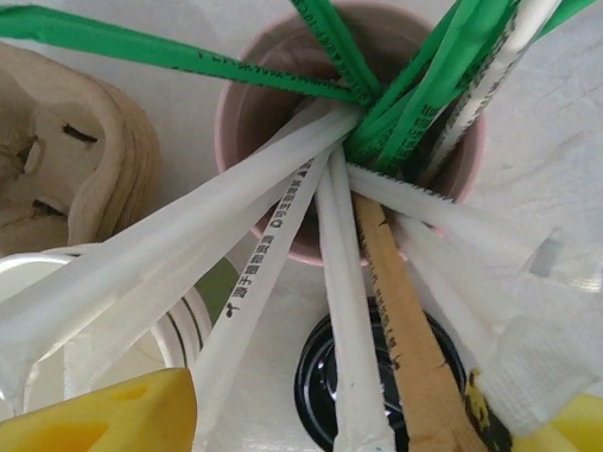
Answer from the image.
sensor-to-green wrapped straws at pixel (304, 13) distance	15 cm
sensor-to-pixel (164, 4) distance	28 cm
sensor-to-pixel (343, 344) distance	13 cm
